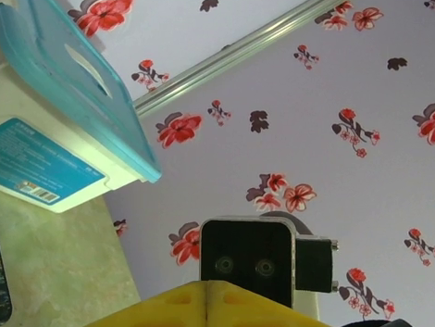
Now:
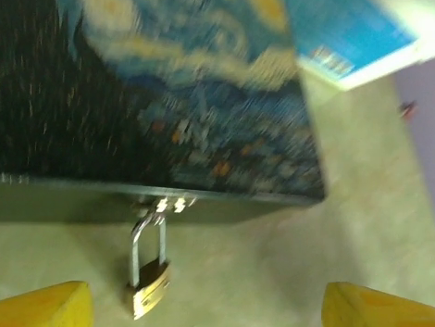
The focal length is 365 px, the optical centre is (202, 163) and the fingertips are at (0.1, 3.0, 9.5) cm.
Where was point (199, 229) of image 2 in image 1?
out of view
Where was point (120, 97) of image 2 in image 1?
out of view
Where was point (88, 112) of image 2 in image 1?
out of view
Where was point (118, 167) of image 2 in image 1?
out of view
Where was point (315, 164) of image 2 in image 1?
[1, 288]
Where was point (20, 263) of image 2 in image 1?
out of view
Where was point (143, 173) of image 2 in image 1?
out of view
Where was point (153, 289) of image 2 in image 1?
out of view
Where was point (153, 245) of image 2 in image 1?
out of view
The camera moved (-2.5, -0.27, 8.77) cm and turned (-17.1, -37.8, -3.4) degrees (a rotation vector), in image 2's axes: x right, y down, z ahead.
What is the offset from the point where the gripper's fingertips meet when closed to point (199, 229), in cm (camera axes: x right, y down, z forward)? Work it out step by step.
Same point in image 1: out of view, so can't triangulate
Depth: about 27.5 cm
Right of the camera = (x - centre x) * depth / focal length = (199 - 202) * 27.5 / 365 = -0.2 cm
Down from the camera = (y - centre y) * depth / focal length = (229 - 163) * 27.5 / 365 = 5.0 cm
From the fingertips = (right, down, depth) - fingertips = (-0.2, 5.0, 27.5) - (0.1, 3.0, 9.5) = (-0.3, 2.0, 18.0) cm
Is that point where the fingertips would close? no
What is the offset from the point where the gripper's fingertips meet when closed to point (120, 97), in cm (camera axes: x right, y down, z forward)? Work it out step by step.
Same point in image 1: out of view, so can't triangulate
Depth: about 16.2 cm
Right of the camera = (x - centre x) * depth / focal length = (120 - 202) * 16.2 / 365 = -3.6 cm
Down from the camera = (y - centre y) * depth / focal length = (97 - 163) * 16.2 / 365 = -2.9 cm
From the fingertips = (right, down, depth) - fingertips = (-3.6, -2.9, 16.2) - (0.1, 3.0, 9.5) = (-3.7, -5.9, 6.7) cm
Is that point where the fingertips would close? no
